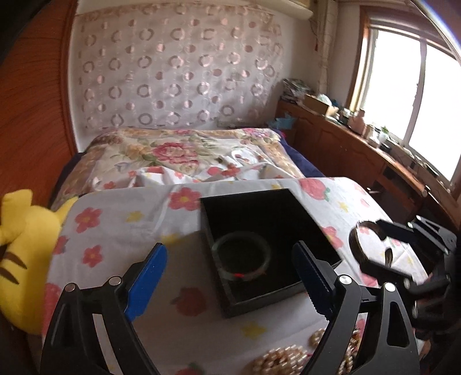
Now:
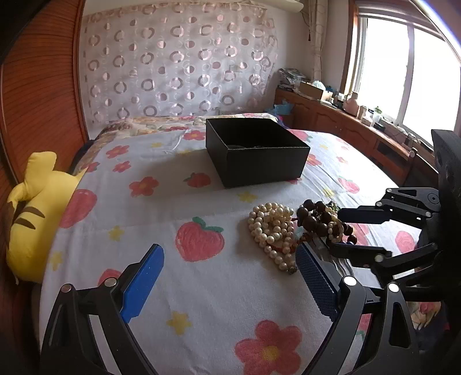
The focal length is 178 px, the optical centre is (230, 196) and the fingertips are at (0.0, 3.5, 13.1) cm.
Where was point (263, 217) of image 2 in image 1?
[269, 370]
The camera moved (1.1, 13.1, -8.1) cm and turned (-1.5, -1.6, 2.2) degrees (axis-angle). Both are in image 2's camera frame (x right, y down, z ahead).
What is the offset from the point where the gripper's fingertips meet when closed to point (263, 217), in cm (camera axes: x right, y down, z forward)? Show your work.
In image 1: (269, 370)
Lens distortion: too large to triangulate
Depth by eye ≈ 18.5 cm
Right of the camera = (x - centre x) × depth / focal length = (263 - 230) × 18.5 / 178 = 3.4 cm
Down from the camera = (y - centre y) × depth / focal length = (217 - 196) × 18.5 / 178 = 2.2 cm
Offset = (right, down, depth) - fingertips = (3.4, 2.2, 18.5) - (0.0, 3.5, 13.1) = (3.4, -1.3, 5.4) cm
Between the fingers? no
